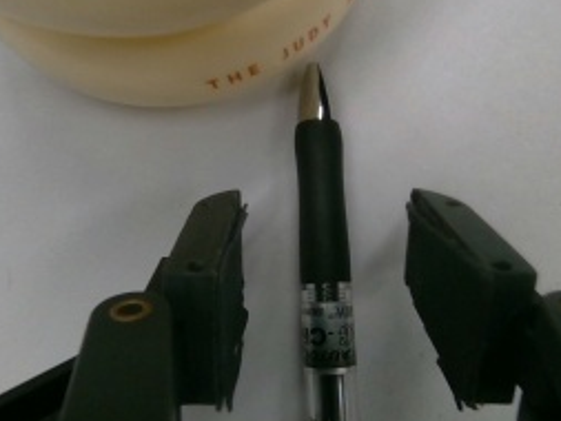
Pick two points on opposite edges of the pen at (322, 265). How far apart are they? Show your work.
True span ≈ 1.1 cm
Edge pixels: (301, 266), (350, 265)
Apparent span = √((350 − 301)² + (266 − 265)²) = 49 px
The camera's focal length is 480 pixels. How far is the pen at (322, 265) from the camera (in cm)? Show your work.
Distance from the camera = focal length × true span / apparent span = 480 × 1.1 / 49 = 10.8 cm
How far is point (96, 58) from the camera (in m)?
0.098
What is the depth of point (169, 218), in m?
0.121
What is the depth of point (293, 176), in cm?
12.3
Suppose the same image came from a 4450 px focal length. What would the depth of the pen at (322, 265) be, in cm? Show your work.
Distance from the camera = focal length × true span / apparent span = 4450 × 1.1 / 49 = 99.9 cm
